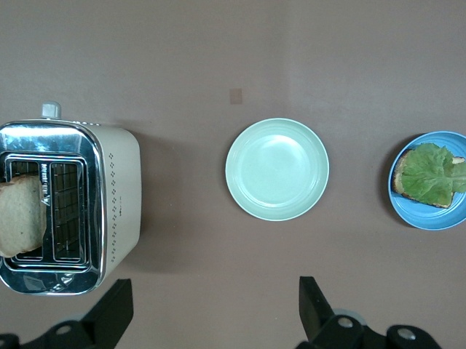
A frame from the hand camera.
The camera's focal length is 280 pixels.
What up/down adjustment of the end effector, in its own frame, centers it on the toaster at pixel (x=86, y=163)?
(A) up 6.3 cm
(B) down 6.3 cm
(A) up 6.3 cm
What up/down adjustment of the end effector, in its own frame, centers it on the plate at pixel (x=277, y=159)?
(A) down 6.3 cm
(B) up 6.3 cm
(B) up 6.3 cm
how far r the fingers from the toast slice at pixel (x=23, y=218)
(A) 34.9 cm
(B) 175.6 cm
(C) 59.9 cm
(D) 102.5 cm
(A) 34.9 cm
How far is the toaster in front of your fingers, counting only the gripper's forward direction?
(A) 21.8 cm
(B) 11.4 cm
(A) 21.8 cm
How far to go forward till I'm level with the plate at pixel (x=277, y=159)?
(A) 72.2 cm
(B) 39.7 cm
(B) 39.7 cm
